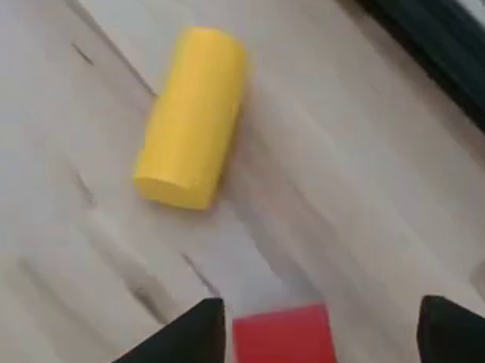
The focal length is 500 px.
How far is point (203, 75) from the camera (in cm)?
16.7
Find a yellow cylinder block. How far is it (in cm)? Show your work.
Location: (192, 116)
Opposite edges: (168, 204), (220, 31)
Size in pixels = sqrt((220 - 168)**2 + (204 - 31)**2) = 181 px
Physical size ~ 6.2 cm
Depth = focal length * physical size / size in pixels = 500 * 6.2 / 181 = 17.1 cm
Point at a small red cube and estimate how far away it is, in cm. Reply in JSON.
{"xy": [286, 359], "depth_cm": 15.2}
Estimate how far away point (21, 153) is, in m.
0.186
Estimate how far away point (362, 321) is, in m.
0.180
